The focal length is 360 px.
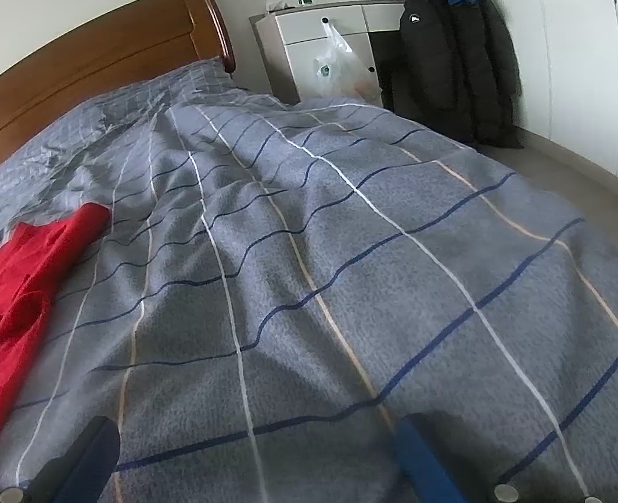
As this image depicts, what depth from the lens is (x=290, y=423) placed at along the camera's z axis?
10.1 cm

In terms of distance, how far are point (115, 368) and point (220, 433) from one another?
61 mm

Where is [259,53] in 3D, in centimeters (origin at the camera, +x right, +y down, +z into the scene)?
(-22.0, -108.3, 171.5)

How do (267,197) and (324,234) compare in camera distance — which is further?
(267,197)

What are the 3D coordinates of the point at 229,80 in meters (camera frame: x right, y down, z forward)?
(-0.275, -0.667, 1.242)

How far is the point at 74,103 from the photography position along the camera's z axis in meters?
1.335

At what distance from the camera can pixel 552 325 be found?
97 mm

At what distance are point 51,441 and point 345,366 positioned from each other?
11.6 centimetres

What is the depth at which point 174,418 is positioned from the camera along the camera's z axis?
0.344 ft

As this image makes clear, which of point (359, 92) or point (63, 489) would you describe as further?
point (359, 92)

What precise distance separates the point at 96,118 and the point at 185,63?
587mm

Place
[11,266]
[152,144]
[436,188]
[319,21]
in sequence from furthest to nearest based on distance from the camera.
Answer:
[319,21], [152,144], [11,266], [436,188]

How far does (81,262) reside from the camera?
0.752 feet

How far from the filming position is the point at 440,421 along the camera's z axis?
94 mm

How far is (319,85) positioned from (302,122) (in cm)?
127.0

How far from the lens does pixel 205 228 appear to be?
224 millimetres

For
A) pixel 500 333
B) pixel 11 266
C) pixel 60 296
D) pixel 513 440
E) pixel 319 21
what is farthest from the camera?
pixel 319 21

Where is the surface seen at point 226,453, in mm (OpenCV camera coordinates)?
(-24, 60, 93)

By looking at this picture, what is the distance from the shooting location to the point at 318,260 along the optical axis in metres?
0.162

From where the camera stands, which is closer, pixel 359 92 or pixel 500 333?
pixel 500 333

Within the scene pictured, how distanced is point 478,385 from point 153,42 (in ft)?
6.041

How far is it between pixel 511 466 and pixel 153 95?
1490mm

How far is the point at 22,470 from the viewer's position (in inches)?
3.24
